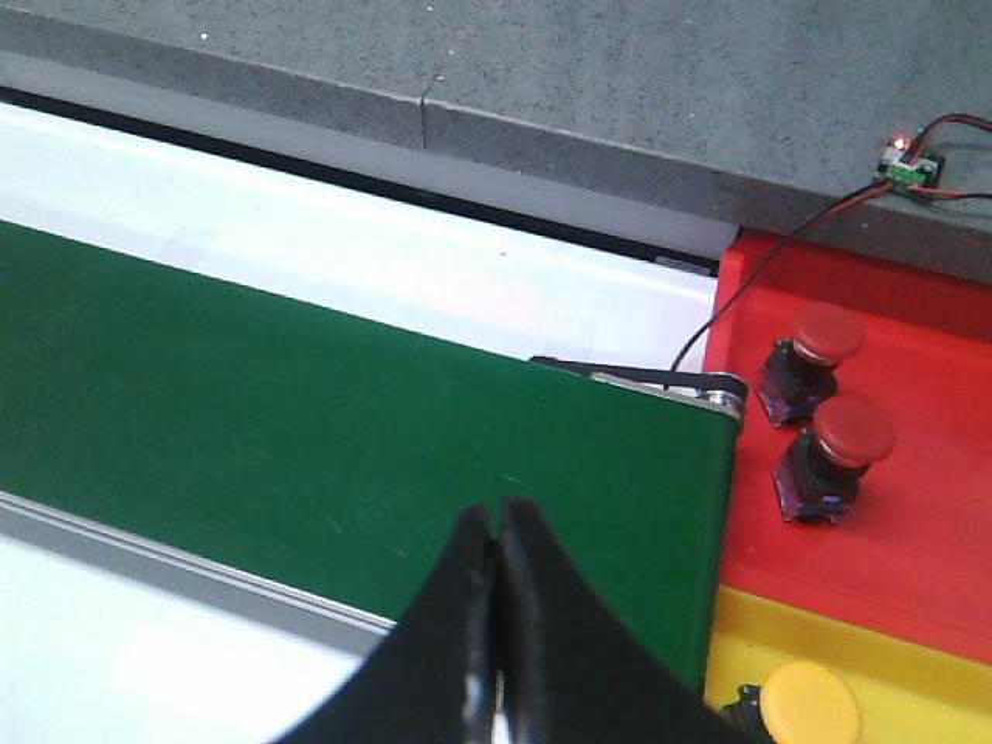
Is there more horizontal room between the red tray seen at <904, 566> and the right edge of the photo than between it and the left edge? No.
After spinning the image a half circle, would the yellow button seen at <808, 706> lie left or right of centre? Left.
